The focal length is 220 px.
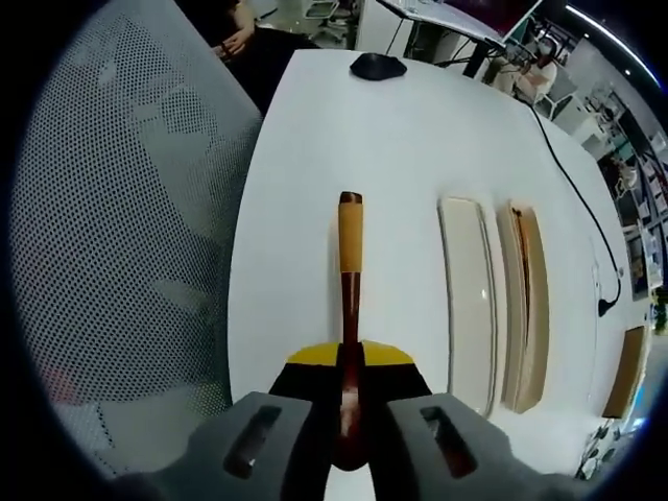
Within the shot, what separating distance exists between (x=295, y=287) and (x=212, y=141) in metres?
0.167

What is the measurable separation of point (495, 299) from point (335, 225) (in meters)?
0.172

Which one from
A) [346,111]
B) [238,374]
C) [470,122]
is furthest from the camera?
[470,122]

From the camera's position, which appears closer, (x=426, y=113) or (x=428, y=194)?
(x=428, y=194)

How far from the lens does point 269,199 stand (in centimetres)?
18.9

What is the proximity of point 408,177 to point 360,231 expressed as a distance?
10.7 cm

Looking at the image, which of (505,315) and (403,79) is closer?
(505,315)

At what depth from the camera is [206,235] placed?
179mm

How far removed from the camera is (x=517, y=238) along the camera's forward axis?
0.182 m

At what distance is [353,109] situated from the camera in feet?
0.791

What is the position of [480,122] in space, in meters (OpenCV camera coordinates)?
(0.219, -0.197, 0.270)

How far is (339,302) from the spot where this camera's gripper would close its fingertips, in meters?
0.043

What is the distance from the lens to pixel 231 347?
5.70 inches

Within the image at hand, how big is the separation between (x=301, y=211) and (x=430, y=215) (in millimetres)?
120

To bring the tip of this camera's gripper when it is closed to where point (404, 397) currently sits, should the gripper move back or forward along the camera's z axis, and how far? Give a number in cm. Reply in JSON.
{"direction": "back", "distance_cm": 6.7}

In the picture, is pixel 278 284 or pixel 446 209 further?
pixel 446 209

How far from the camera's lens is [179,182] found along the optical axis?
14.5 centimetres

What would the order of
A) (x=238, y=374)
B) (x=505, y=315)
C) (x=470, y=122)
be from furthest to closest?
(x=470, y=122) → (x=505, y=315) → (x=238, y=374)

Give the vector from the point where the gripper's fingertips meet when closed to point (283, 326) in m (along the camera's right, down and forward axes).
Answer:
(-0.059, 0.008, 0.028)

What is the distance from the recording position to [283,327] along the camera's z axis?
156mm

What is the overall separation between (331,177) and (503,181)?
227mm

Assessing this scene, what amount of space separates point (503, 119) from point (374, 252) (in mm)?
389

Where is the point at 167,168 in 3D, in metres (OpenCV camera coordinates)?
(-0.148, -0.062, 0.130)

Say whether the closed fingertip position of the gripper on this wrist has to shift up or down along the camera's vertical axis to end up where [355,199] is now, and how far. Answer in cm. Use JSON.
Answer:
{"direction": "up", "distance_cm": 8.4}

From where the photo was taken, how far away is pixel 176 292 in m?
0.138

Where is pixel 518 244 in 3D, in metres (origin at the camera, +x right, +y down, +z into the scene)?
(0.179, 0.001, 0.179)

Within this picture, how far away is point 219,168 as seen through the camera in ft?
0.633
